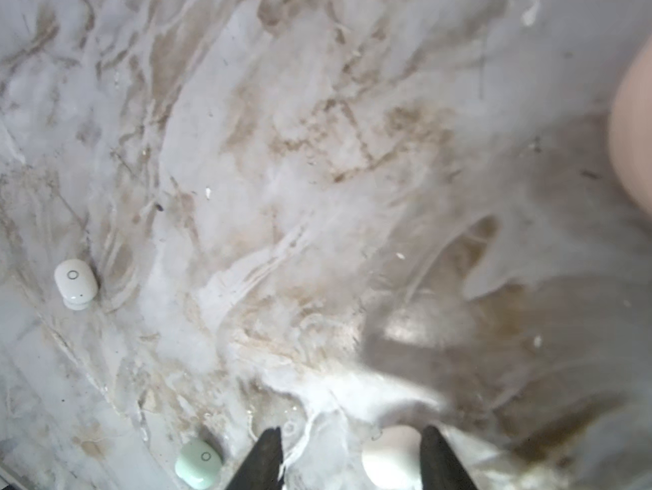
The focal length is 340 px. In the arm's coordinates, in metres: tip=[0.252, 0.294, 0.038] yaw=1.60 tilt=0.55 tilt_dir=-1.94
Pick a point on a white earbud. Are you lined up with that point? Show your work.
White earbud: at (75, 279)
Spot straight below the gripper: (379, 399)
Error right in the picture: about -0.157 m
Error up in the picture: about 0.019 m
Picture right, in the arm's axes = (cos(yaw), sin(yaw)) = (cos(1.60), sin(1.60)) = (-0.029, 1.000)
Picture up, in the arm's axes = (-sin(yaw), cos(yaw)) = (-1.000, -0.029)
Move = error right * picture right + error up * picture up = -0.157 * (-0.029, 1.000) + 0.019 * (-1.000, -0.029) = (-0.014, -0.158) m
Target = tip + move = (0.252, 0.294) + (-0.014, -0.158) = (0.238, 0.136) m
Length of the move = sqrt((-0.014)^2 + (-0.158)^2) = 0.159 m
Lined up (within 0.02 m)? 0.159 >= 0.02, so no
